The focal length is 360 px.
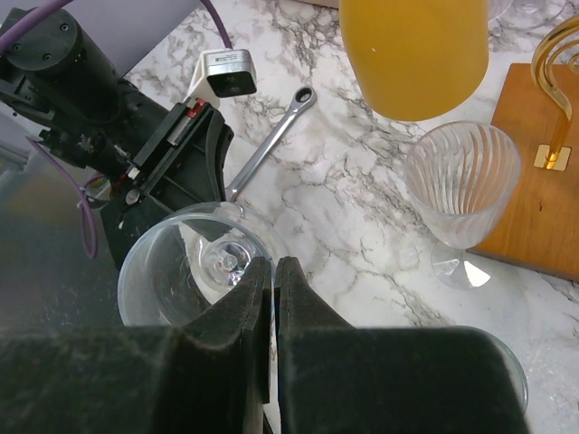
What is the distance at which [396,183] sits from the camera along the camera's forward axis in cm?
41.2

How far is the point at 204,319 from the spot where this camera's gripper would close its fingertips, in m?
0.068

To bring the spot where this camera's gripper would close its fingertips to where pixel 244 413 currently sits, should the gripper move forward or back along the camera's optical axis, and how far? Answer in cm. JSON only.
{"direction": "back", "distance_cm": 8.4}

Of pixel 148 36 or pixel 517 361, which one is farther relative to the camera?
pixel 148 36

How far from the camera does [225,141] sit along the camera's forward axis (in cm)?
34.9

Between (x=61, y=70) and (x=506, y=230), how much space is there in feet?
1.295

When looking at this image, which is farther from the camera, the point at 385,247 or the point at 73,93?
the point at 385,247

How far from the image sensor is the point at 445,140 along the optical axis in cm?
19.5

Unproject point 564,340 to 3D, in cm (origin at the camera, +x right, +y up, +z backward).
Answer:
(23.2, -10.4, -29.9)

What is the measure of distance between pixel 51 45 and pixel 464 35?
28.0 centimetres

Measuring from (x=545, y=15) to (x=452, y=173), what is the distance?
0.345m

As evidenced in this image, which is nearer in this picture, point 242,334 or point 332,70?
point 242,334

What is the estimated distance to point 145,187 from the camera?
12.28 inches

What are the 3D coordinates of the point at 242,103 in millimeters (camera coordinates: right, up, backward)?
(-80, 185, -569)

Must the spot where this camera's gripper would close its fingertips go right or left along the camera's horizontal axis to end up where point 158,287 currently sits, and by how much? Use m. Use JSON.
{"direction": "left", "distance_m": 0.064}

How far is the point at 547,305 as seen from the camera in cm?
31.2

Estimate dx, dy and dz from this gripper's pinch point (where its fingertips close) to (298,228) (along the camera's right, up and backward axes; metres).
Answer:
(0.014, 0.008, -0.299)

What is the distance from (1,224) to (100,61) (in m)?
0.688

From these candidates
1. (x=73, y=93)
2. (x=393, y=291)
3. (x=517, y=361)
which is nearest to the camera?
(x=73, y=93)

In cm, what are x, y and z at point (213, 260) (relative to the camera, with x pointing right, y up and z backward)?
(-4.3, -2.3, -19.6)

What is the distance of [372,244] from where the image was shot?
0.399 meters

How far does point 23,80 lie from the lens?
32.1 cm

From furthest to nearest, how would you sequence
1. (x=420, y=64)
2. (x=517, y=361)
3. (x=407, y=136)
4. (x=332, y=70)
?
(x=332, y=70) → (x=407, y=136) → (x=517, y=361) → (x=420, y=64)

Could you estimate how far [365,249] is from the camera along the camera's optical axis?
0.401 metres

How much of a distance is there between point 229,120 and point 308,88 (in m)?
0.141

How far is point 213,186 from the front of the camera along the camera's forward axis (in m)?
0.321

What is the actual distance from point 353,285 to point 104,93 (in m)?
0.306
